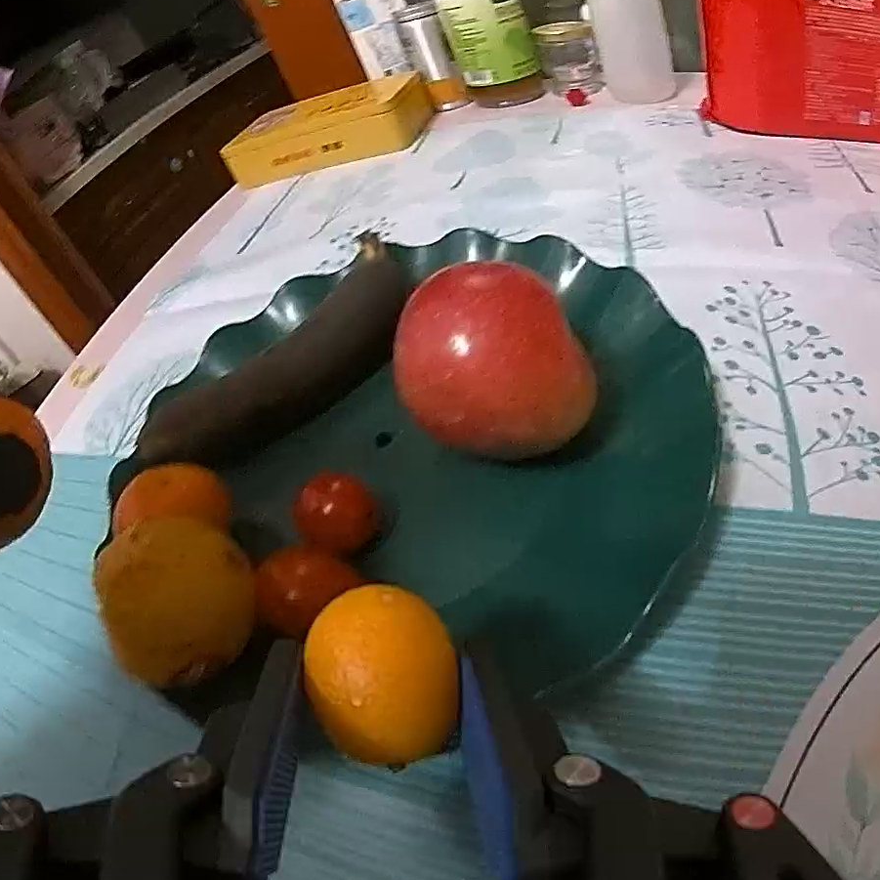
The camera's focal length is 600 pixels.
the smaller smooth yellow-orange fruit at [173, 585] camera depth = 15.5 centimeters
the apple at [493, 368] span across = 5.5 centimeters
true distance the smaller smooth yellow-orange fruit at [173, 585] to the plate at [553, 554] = 11.1 centimeters
